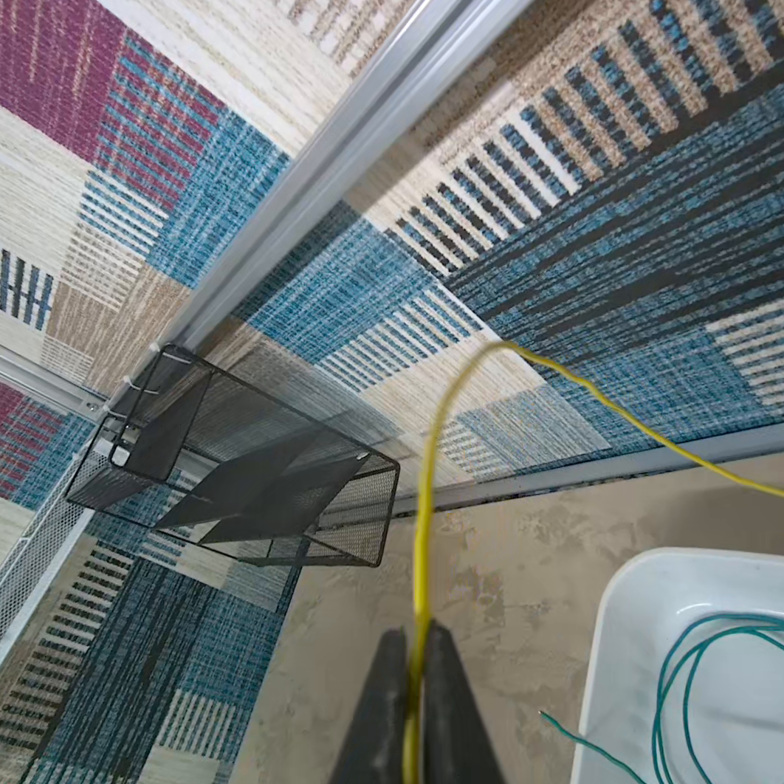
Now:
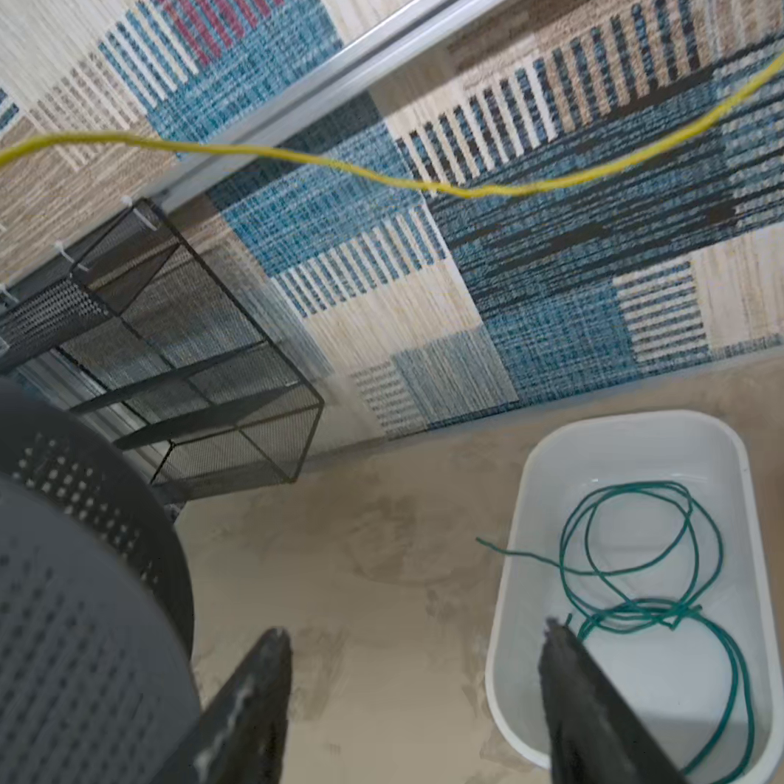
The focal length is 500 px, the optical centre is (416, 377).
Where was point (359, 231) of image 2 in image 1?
[380, 317]
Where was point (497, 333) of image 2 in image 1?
[567, 390]
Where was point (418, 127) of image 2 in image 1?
[403, 214]
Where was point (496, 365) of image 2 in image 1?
[574, 417]
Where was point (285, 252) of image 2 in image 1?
[317, 344]
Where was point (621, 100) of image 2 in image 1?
[665, 126]
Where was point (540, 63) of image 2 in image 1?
[529, 112]
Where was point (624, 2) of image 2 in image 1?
[634, 1]
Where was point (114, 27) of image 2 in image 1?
[82, 198]
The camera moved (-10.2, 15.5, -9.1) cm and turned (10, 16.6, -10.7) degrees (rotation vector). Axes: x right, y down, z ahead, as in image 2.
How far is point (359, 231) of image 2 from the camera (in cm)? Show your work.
In image 1: (380, 317)
Lens distortion: small, but non-square pixels can throw off triangulation
Depth ≈ 53.2 cm
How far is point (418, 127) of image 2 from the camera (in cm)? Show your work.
In image 1: (403, 214)
Lens distortion: small, but non-square pixels can throw off triangulation
Depth ≈ 45.3 cm
